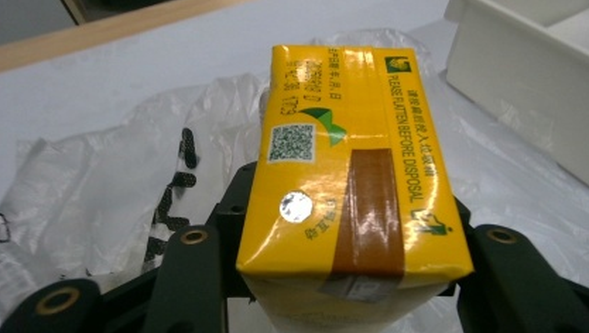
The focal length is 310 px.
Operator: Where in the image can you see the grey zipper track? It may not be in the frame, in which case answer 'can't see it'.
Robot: can't see it
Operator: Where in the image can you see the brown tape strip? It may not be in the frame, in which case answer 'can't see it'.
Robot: (373,208)
